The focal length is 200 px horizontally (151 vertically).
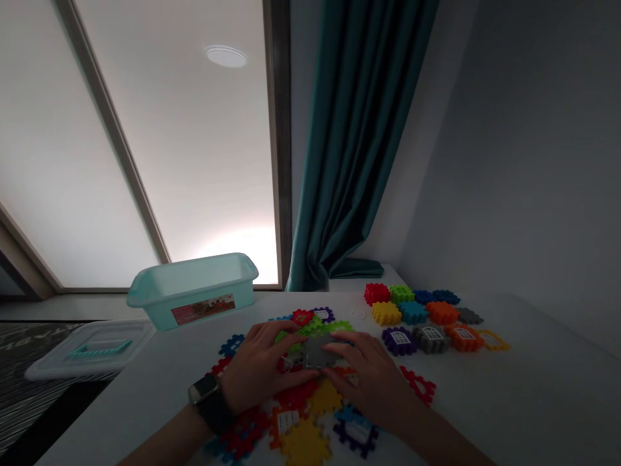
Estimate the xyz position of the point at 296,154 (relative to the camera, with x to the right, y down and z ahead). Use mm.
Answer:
(-67, -484, 935)

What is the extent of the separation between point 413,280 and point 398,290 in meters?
0.705

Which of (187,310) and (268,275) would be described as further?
(268,275)

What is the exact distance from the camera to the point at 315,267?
1.153 meters

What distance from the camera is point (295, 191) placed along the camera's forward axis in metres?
1.029

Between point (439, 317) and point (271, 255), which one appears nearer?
point (439, 317)

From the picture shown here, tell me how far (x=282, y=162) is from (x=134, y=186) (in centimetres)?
79.3

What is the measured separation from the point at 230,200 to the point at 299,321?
3.503 ft

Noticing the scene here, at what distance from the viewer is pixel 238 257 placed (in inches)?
22.63

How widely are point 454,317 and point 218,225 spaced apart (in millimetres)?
1380

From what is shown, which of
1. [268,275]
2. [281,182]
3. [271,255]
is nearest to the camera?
[281,182]

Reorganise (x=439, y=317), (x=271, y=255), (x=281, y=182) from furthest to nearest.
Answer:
(x=271, y=255)
(x=281, y=182)
(x=439, y=317)

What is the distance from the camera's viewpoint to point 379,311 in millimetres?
451

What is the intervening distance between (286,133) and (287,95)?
174mm

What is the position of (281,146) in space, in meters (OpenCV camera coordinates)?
(-0.131, -0.520, 0.914)

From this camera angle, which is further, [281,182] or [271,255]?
[271,255]

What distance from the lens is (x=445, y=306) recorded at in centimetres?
46.9

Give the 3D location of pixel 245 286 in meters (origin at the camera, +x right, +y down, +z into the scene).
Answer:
(-0.155, 0.171, 0.486)

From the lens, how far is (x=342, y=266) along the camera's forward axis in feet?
3.847

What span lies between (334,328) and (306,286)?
0.812 m

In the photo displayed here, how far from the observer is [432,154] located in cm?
94.6

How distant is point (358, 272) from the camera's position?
111.1 cm

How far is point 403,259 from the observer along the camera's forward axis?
1191 millimetres
